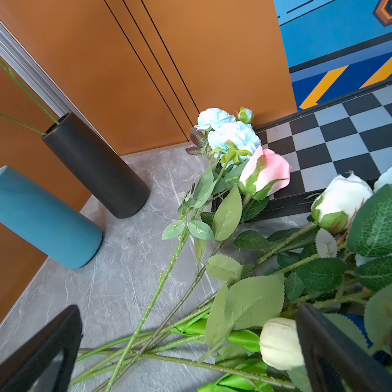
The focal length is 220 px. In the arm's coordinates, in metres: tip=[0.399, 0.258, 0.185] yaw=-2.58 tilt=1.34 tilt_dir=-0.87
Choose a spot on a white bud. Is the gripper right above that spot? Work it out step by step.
White bud: at (280, 342)
Going straight down, the gripper lands at: (275, 379)
Offset right in the picture ≈ 0.014 m
Offset up in the picture ≈ 0.017 m
Picture right, in the arm's axes = (cos(yaw), sin(yaw)) = (cos(-2.58), sin(-2.58)) = (-0.846, -0.533)
Picture up, in the arm's axes = (-sin(yaw), cos(yaw)) = (0.533, -0.846)
Move = offset right * picture right + offset up * picture up = 0.014 * (-0.846, -0.533) + 0.017 * (0.533, -0.846) = (-0.003, -0.022) m
Goal = tip + move = (0.399, 0.258) + (-0.003, -0.022) = (0.396, 0.236) m
Distance to move = sqrt((-0.003)^2 + (-0.022)^2) = 0.022 m
Lined up (within 0.02 m)? 0.022 >= 0.02, so no
